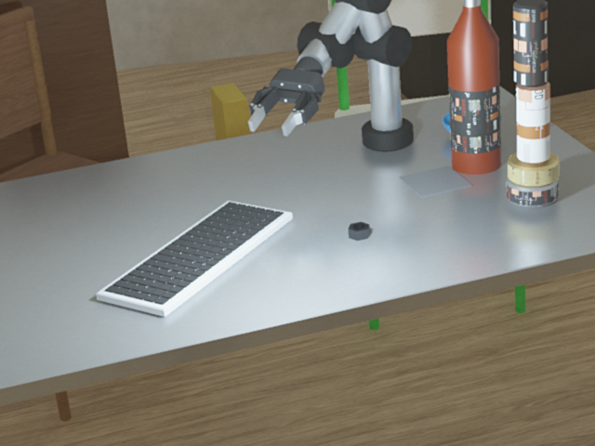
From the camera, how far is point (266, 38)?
5.52 meters

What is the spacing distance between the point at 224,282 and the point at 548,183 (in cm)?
56.1

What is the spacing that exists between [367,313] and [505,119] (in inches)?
29.29

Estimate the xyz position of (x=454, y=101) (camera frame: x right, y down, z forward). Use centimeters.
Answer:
(27.0, -20.9, 233.9)

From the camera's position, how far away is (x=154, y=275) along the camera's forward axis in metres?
2.09

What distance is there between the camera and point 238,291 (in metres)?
2.06

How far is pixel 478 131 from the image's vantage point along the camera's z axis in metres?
2.34

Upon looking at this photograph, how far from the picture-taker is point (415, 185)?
235.1 centimetres

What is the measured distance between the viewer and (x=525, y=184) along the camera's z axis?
222.4 centimetres

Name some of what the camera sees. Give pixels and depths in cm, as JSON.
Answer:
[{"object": "can", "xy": [533, 172], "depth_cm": 221.0}]

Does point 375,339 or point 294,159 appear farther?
point 375,339

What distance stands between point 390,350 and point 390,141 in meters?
1.00

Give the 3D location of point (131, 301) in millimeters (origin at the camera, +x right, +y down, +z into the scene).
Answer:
(-249, 118, 2032)

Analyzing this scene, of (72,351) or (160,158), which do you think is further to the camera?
(160,158)

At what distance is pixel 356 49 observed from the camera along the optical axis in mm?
2460

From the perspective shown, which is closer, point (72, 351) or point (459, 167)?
point (72, 351)

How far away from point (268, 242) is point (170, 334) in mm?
305

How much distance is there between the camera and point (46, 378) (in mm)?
1882
